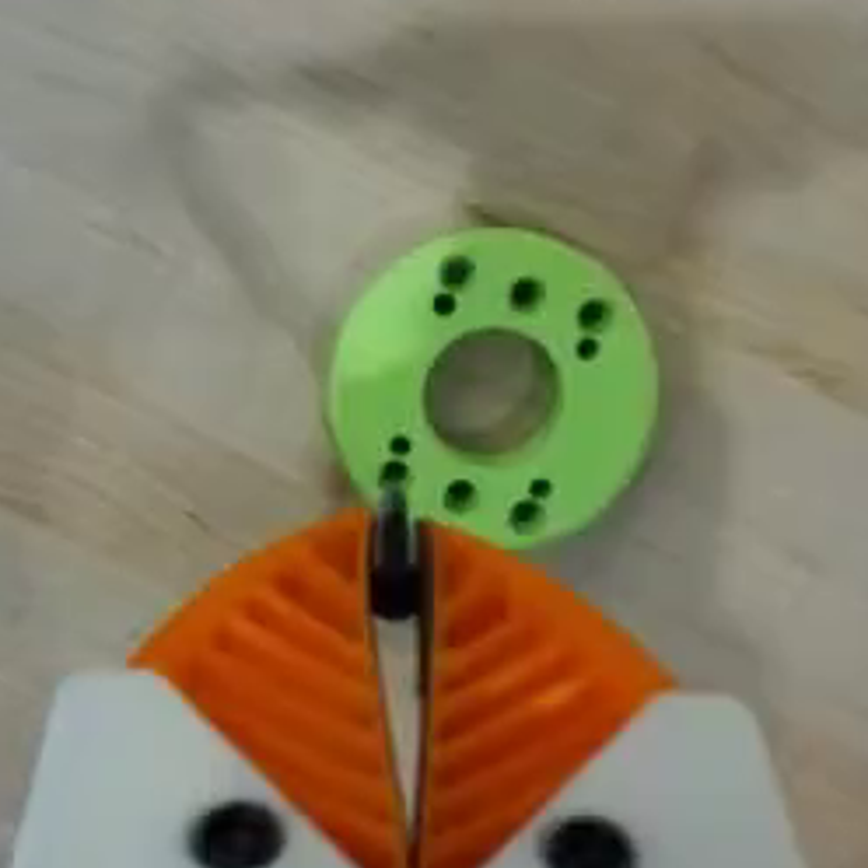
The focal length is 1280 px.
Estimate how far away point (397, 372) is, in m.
0.34
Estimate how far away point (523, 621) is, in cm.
17.2
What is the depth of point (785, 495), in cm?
37.0
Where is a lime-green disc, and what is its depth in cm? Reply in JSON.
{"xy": [491, 278], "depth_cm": 33.4}
